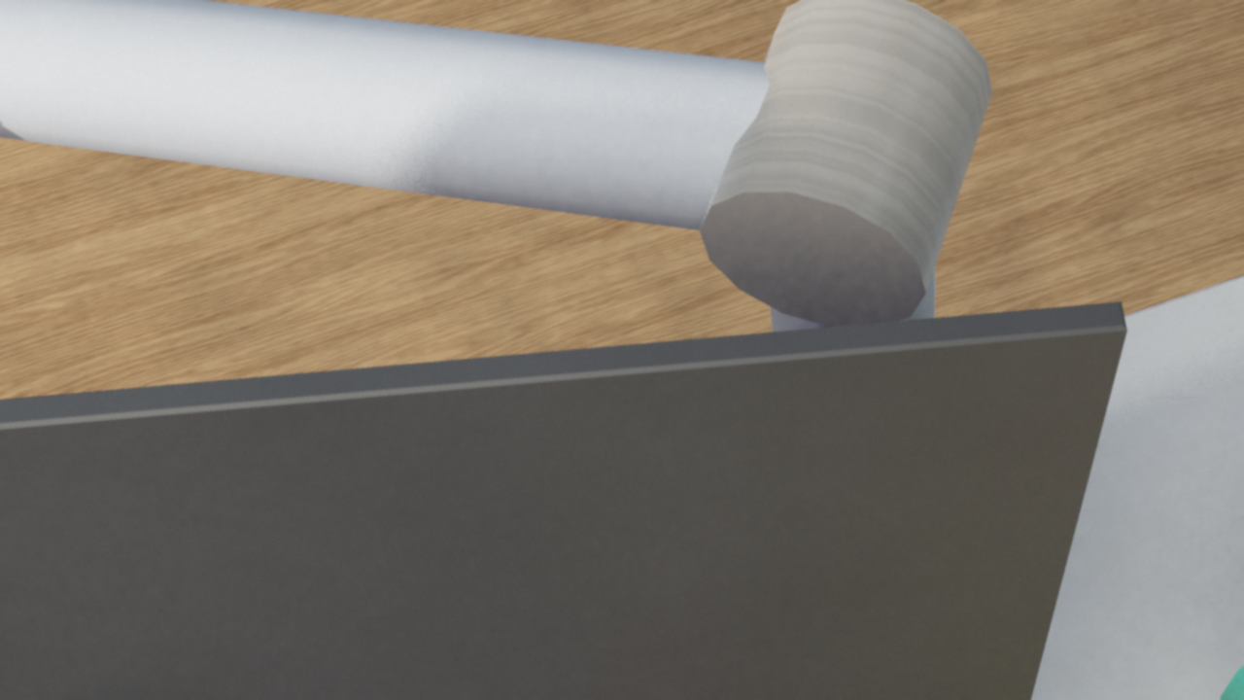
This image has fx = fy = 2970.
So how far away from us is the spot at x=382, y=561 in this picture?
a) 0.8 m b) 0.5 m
a

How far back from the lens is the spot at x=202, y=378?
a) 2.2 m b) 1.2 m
a

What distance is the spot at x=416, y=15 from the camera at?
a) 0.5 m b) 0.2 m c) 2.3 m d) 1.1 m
c

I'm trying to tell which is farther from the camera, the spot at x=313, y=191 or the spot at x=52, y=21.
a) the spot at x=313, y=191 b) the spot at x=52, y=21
a

